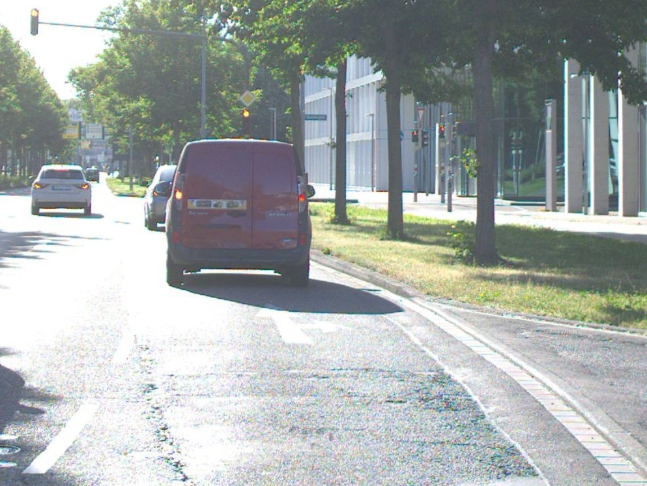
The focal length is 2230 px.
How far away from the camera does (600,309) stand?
2207cm

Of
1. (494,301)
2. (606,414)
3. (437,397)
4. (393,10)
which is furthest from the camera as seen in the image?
(393,10)

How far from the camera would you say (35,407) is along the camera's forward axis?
45.6ft

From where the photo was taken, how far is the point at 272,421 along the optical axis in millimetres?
13467

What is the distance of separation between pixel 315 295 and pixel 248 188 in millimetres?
1656

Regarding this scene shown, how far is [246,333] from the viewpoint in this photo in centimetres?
2002

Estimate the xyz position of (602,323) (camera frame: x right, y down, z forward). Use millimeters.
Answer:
(2590, 737, 20764)

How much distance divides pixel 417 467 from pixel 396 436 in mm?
1190

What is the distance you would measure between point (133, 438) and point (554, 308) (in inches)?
414

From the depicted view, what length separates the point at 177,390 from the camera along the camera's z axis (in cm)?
1514

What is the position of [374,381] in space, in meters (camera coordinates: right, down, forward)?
(0.36, 0.97, 15.76)

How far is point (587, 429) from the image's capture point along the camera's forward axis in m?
13.5

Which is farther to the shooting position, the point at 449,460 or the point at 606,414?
the point at 606,414

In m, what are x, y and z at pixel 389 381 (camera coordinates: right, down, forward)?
(0.46, 0.97, 15.82)

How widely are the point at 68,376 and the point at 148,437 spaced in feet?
11.1

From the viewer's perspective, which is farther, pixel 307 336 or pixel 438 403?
pixel 307 336

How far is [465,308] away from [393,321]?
5.23ft

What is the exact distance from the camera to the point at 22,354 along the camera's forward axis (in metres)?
17.6

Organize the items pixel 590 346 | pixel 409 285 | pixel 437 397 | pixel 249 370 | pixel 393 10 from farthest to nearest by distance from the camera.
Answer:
pixel 393 10 → pixel 409 285 → pixel 590 346 → pixel 249 370 → pixel 437 397

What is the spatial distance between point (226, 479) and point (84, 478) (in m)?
0.71

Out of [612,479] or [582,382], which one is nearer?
[612,479]

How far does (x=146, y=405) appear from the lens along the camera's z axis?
14.2 meters

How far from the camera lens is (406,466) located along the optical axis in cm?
1167
